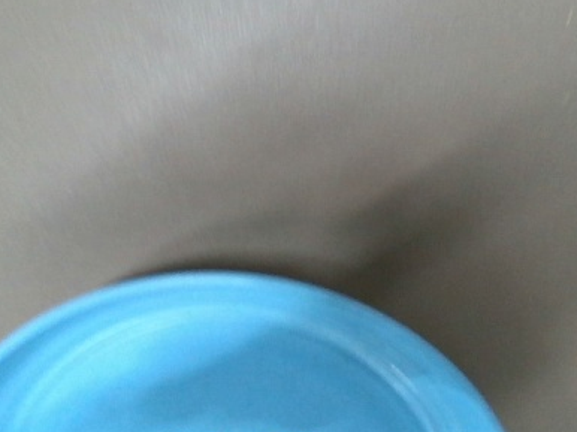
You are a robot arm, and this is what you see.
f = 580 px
Depth estimate for the blue plate at 97,384, please.
=> 187 mm
Depth estimate for the spot at 320,374, please.
=> 186 mm
Depth estimate for the spot at 514,102, please.
=> 177 mm
